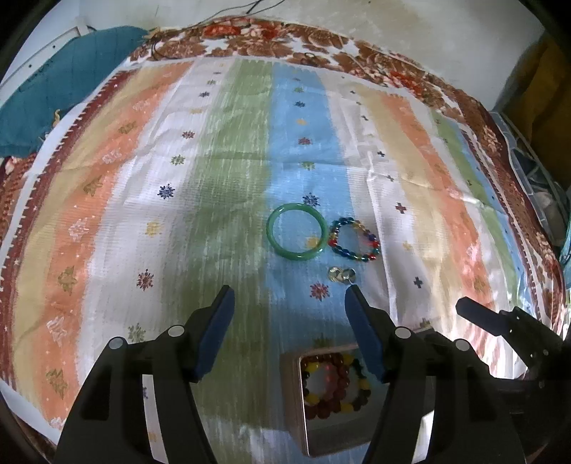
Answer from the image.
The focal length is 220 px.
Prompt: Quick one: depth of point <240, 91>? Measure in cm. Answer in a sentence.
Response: The range from the camera to point <240, 91> is 36.5 centimeters.

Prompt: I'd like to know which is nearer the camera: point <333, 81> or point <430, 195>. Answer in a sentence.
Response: Between point <430, 195> and point <333, 81>, the nearer to the camera turns out to be point <430, 195>.

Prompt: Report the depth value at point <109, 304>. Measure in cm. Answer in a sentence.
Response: As far as I can tell, point <109, 304> is 16.8 centimeters from the camera.

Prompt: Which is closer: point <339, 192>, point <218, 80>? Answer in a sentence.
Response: Measured from the camera, the closer of point <339, 192> and point <218, 80> is point <339, 192>.

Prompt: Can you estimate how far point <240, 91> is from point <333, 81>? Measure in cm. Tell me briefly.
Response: Straight-line distance, point <333, 81> to point <240, 91>: 26.6 centimeters.

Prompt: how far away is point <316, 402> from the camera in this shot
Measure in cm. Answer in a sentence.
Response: From the lens, point <316, 402> is about 17.3 centimeters away.

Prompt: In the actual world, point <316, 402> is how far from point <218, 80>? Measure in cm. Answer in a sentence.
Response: The estimated distance from point <218, 80> to point <316, 402> is 57.5 centimeters.

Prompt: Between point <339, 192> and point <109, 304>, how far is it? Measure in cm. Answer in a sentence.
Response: The real-world distance between point <109, 304> and point <339, 192> is approximately 32.2 centimeters.

